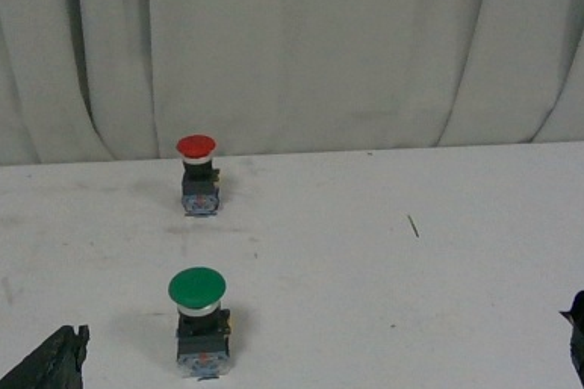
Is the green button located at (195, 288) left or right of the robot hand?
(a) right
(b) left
b
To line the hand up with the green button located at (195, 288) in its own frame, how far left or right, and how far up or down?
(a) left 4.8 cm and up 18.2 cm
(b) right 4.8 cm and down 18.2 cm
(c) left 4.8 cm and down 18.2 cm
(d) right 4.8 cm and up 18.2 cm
c
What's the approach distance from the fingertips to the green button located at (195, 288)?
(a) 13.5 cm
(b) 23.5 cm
b
